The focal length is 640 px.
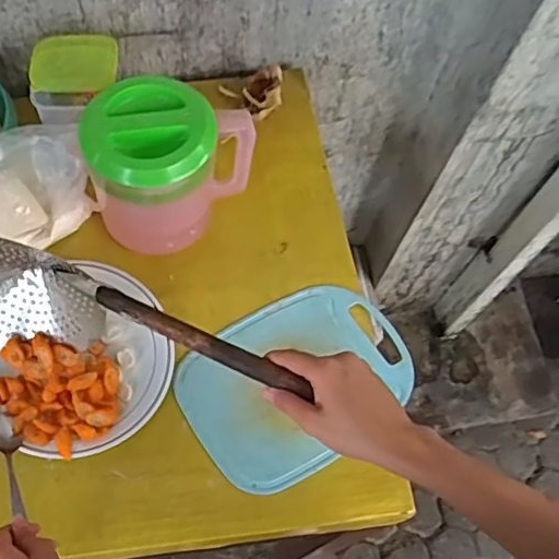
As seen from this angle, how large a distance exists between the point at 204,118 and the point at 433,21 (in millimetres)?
443

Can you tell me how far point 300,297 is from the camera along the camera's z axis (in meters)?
0.758

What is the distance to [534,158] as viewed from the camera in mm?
1136

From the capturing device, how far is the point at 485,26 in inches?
37.07

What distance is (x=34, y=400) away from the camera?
0.636m

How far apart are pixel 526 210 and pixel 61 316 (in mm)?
909

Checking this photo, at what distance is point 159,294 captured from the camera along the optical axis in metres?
0.738

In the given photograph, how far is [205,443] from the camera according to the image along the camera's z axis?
2.172 feet

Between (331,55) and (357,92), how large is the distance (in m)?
0.098

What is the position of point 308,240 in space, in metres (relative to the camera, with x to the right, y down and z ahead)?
(0.029, -0.041, 0.806)

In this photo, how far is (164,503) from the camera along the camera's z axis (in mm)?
629

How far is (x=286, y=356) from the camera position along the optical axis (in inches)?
20.04

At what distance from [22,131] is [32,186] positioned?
0.058 m

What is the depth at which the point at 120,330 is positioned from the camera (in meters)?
0.690

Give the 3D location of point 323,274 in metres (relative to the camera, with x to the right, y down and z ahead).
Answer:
(0.047, 0.000, 0.785)

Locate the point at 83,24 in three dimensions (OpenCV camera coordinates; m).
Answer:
(-0.248, -0.307, 0.825)

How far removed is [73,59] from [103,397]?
0.397 meters

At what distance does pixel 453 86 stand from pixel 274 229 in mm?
409
